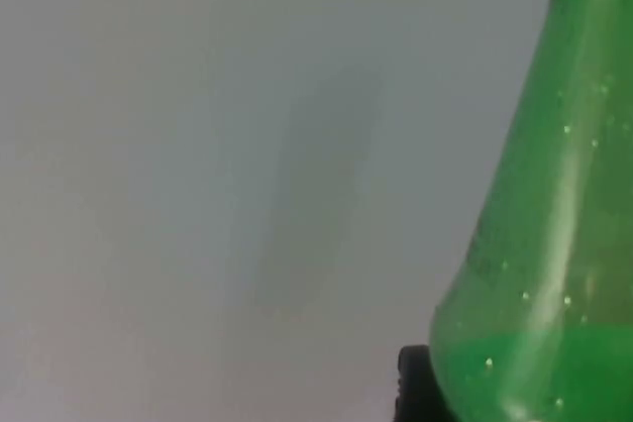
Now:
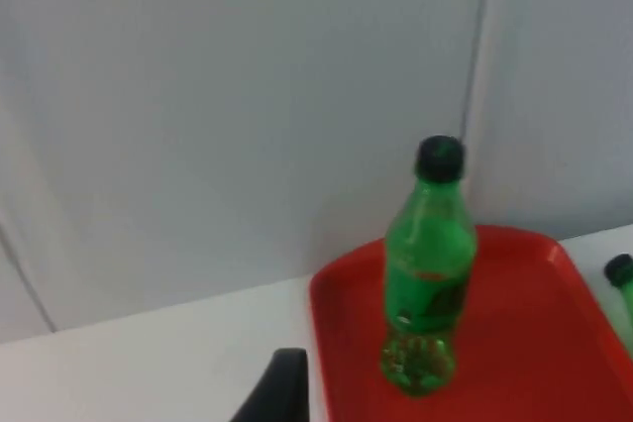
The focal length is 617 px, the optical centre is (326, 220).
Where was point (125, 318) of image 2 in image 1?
out of view
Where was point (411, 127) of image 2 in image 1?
out of view
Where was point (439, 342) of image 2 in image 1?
out of view
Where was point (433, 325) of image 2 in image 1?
out of view
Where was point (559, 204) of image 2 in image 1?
out of view
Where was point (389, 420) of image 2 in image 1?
out of view
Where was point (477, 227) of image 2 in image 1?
out of view
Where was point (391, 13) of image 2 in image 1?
out of view
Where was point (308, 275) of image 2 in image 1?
out of view
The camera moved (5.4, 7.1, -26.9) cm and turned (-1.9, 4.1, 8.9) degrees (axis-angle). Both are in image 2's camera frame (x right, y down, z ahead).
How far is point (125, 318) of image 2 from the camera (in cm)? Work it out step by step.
Same point in image 1: out of view, so can't triangulate
Depth by eye: about 59.8 cm
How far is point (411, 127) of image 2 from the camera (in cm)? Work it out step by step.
Same point in image 1: out of view, so can't triangulate
Depth by eye: about 52.6 cm
